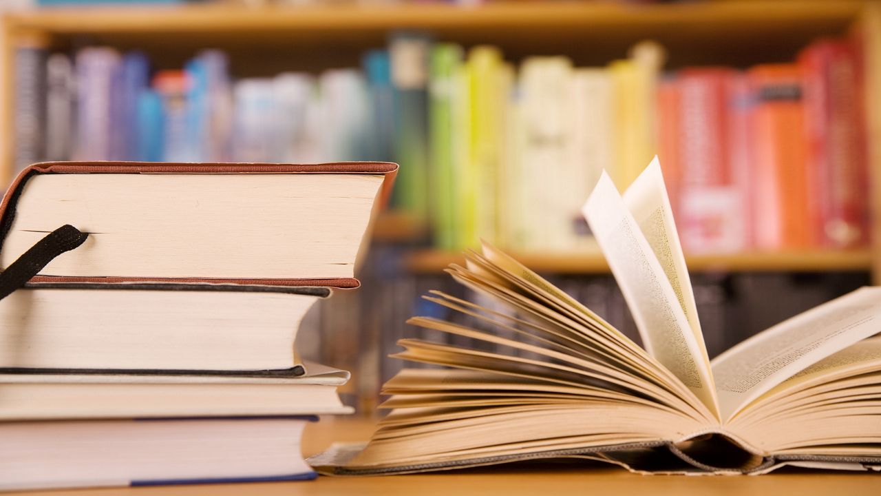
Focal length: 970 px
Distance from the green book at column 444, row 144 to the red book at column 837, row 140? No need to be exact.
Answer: About 0.44 metres.
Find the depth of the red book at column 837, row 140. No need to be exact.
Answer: About 1.09 metres.
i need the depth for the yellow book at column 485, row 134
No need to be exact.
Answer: About 1.12 metres.
